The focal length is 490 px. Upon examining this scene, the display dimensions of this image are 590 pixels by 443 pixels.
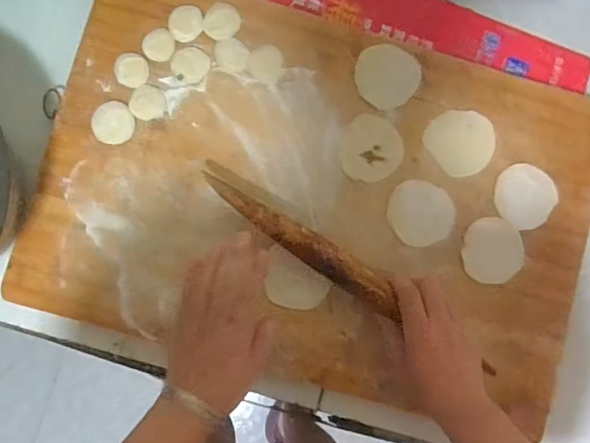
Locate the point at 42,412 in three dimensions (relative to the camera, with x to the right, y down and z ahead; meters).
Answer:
(-0.614, 0.464, 1.189)

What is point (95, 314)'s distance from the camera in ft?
1.588

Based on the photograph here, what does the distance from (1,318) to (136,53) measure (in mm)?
303

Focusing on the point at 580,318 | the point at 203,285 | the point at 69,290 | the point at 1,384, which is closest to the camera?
the point at 203,285

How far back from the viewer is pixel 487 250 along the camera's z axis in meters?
0.519

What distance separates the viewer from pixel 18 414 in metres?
1.188

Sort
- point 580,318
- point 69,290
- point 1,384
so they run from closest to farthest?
point 69,290, point 580,318, point 1,384

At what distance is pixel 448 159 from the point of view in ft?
1.701

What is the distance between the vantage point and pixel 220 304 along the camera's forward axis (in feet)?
1.357

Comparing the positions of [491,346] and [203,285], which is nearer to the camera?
[203,285]

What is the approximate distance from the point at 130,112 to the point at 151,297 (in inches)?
7.38

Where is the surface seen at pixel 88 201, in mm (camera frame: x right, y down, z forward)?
(-208, -20, 484)

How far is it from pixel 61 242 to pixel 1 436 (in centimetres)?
101.6

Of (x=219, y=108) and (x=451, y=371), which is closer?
(x=451, y=371)

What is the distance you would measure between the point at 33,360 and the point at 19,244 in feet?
2.684

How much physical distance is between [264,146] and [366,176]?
0.111 meters

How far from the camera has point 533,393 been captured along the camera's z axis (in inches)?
20.40

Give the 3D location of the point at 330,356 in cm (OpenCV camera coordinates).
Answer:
(3.6, 13.8, 50.5)

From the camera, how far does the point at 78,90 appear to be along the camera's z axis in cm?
47.8

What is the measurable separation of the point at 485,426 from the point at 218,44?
1.421 feet

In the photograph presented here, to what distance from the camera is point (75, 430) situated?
1.202 metres

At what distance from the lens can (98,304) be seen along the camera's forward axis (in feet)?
1.587

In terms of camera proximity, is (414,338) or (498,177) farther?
(498,177)
